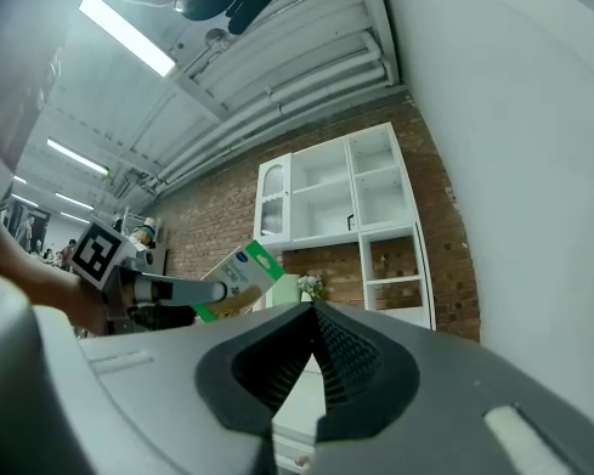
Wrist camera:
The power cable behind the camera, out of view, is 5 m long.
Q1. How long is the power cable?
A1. 5 m

Q2. Tell which is farther away: pixel (192,130) or pixel (468,174). Tell me briefly.
A2. The farther one is pixel (192,130).

Q3. I'd like the distance from the camera to the spot @ (236,272). Measure in metres. Tell me briefly.
A3. 0.25 metres.

Q4. Determine the distance from pixel (400,94) to the spot @ (236,272). Measure in metres. Tell me briefly.
A4. It comes to 1.92 metres.

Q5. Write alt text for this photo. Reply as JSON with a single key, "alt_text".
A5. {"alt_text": "Tilted wide-angle view of a room with a white cabinet against a brick wall, and a gripper on the left with a green-edged package."}

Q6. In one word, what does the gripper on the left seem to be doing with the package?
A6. Holding

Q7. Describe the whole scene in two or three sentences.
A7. A tilted, wide-angle view shows a white cabinet with open shelves and a glass-paned door against a brick wall. On the left, a gripper with a black-and-white square marker is at a package with green edges, and there is a small plant nearby. Overhead are pipes and long bright lights on a white ceiling.

Q8. Looking at this photo, is pixel (202,131) farther from the camera than pixel (408,58)? (Y/N)
A8. Y

